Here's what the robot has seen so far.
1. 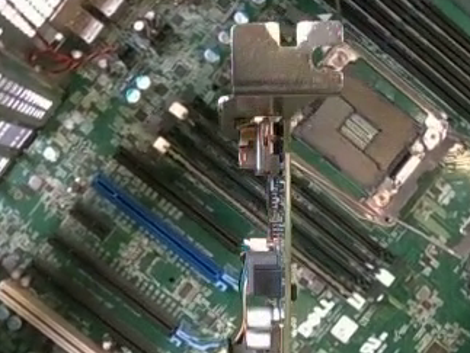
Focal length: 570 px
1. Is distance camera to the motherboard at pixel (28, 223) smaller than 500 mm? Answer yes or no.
Yes.
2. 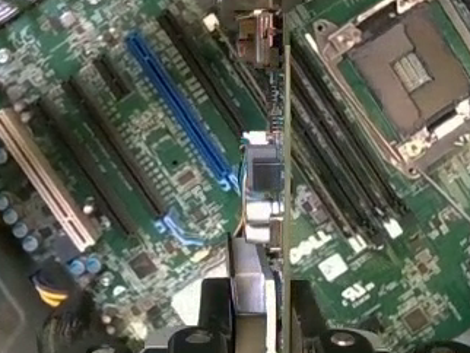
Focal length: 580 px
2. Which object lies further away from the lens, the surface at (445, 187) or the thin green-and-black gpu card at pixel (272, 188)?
The surface at (445, 187).
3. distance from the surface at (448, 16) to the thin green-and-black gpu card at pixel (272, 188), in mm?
209 mm.
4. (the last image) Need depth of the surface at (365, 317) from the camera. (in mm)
332 mm.
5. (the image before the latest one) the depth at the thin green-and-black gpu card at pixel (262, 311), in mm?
145 mm.
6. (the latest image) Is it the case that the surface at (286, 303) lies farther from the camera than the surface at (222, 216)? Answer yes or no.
No.
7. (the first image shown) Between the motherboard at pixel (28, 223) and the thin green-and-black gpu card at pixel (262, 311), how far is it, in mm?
221 mm.
